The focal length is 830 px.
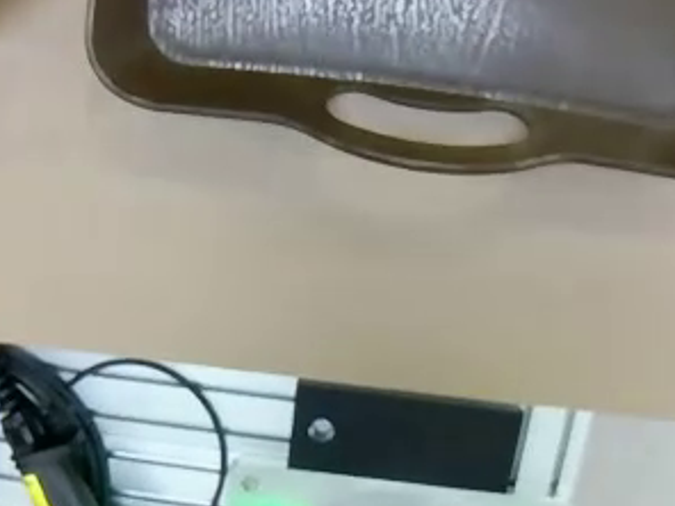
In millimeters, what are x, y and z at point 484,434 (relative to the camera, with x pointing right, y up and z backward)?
(98, -119, -533)

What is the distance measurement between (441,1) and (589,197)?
108mm

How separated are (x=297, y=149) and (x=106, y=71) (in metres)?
0.089

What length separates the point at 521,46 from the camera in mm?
347

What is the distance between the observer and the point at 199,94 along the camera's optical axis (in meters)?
0.338

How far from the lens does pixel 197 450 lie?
54.6cm

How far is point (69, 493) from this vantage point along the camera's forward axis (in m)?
0.512

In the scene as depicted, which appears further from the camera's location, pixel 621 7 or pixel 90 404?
pixel 90 404

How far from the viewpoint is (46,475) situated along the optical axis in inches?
19.97

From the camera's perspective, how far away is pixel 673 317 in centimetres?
37.2

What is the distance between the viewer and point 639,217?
363 mm

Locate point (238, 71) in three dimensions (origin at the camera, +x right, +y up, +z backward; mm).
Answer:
(-42, 79, -351)

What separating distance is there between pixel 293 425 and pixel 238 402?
3.9 cm

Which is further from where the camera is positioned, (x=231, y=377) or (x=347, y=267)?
(x=231, y=377)

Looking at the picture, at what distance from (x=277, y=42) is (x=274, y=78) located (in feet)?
0.053

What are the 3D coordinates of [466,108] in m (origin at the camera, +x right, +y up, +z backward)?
(0.055, 0.063, -0.351)

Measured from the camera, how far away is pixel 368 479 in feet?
1.759

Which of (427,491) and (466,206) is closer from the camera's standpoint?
(466,206)

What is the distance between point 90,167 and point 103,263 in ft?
0.147

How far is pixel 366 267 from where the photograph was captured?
37.1cm

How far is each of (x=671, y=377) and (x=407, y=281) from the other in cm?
13.9
